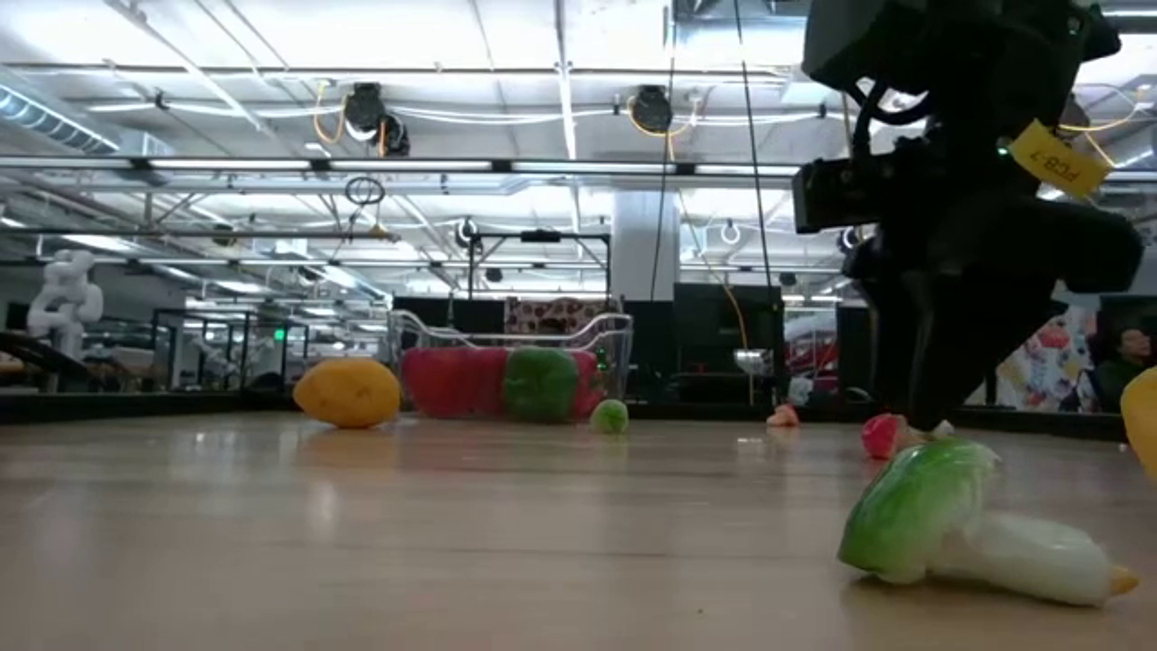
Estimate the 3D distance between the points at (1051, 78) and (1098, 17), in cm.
5.2
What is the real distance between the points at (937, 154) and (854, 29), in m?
0.074
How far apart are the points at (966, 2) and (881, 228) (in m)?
0.113
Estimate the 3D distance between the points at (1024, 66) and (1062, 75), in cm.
1.8
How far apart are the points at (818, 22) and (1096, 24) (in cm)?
13.5
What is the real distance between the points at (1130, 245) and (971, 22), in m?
0.116
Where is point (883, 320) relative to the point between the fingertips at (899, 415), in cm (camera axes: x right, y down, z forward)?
0.7, -5.0, 3.1
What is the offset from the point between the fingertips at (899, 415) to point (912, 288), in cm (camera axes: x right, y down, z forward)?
-1.6, -6.4, -4.0
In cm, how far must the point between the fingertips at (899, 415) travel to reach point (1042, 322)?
8.3
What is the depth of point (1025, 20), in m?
0.269
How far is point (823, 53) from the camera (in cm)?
27.1
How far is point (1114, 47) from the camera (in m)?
0.289
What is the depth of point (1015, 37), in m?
0.271
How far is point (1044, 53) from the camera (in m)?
0.268
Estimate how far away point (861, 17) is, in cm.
25.0
